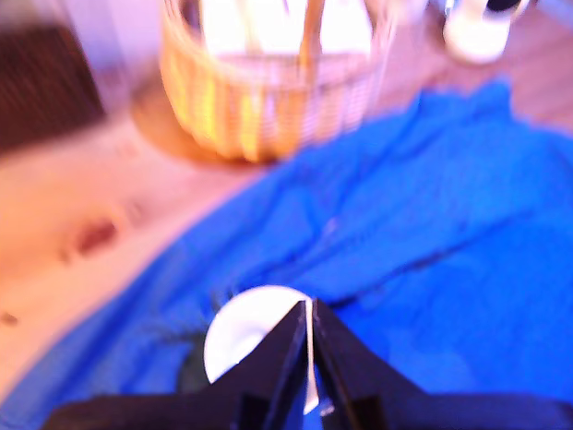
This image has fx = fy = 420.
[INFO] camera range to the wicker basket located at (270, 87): 0.334m
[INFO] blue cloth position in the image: (436, 271)
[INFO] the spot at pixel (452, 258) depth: 0.385m
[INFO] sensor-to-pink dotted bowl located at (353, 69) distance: no pink dotted bowl in this image
